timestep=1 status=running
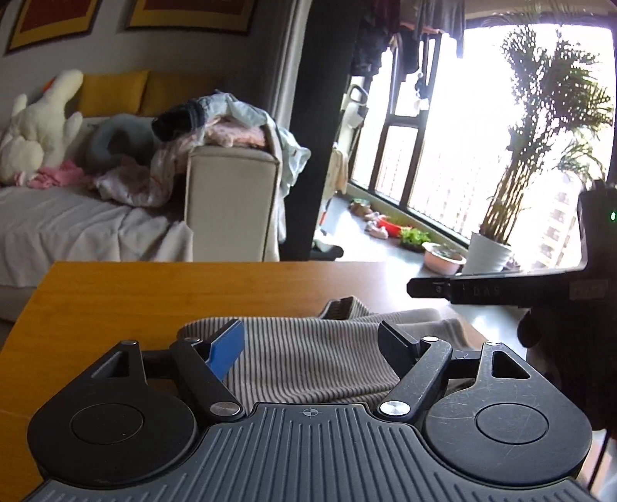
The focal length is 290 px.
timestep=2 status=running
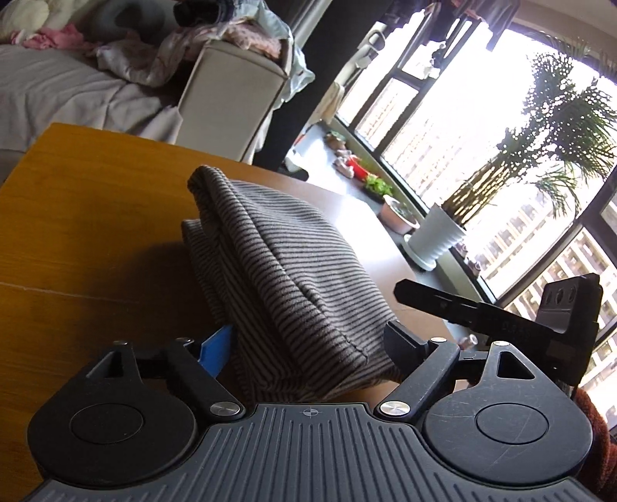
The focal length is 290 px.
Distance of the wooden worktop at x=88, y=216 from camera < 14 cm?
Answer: no
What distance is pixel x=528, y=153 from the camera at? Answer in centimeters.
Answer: about 139.8 cm
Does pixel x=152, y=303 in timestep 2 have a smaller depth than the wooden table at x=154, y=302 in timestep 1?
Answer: yes
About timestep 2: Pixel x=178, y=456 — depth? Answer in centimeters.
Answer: about 4.3 cm
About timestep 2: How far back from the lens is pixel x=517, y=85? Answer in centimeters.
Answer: about 160.3 cm
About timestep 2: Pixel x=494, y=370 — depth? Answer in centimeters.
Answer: about 7.0 cm
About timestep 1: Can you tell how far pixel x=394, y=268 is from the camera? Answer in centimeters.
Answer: about 52.4 cm
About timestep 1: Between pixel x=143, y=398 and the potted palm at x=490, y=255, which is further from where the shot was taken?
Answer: the potted palm at x=490, y=255
